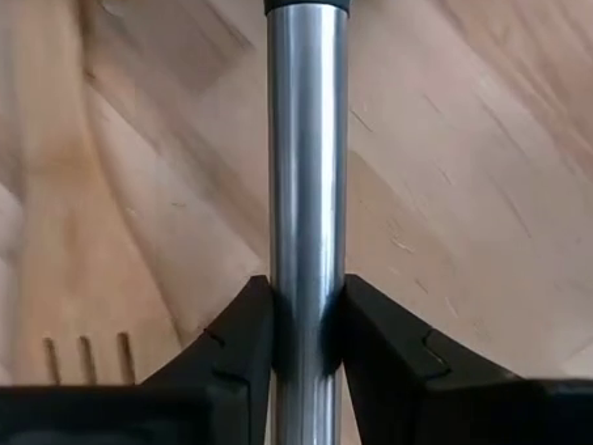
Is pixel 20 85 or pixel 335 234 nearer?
pixel 335 234

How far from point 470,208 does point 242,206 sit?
0.234 feet

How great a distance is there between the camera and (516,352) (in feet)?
0.462

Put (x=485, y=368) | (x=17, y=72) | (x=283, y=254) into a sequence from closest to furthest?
1. (x=485, y=368)
2. (x=283, y=254)
3. (x=17, y=72)

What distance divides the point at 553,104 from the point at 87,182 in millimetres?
144

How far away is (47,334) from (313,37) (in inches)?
4.73

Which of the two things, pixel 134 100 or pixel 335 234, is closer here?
pixel 335 234

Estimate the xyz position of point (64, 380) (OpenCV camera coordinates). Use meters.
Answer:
(-0.076, 0.052, 0.133)

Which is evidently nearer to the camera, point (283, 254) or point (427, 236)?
point (283, 254)

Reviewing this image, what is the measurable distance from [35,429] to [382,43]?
0.129 meters

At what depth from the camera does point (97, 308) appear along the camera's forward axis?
130 millimetres

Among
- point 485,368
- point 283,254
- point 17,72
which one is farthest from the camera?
point 17,72

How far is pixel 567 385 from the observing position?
0.038 m

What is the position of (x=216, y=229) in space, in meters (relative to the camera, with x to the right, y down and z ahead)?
(-0.026, 0.002, 0.137)

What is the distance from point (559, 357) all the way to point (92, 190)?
0.157m

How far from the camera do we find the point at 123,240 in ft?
0.426

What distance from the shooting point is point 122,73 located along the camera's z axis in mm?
131

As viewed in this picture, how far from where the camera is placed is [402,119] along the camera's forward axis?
132mm

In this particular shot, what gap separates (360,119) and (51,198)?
99mm

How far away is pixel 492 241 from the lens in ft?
0.448

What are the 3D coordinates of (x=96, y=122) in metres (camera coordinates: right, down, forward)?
(-0.064, -0.032, 0.131)

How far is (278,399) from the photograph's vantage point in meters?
0.097

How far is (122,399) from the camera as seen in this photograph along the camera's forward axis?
0.034m
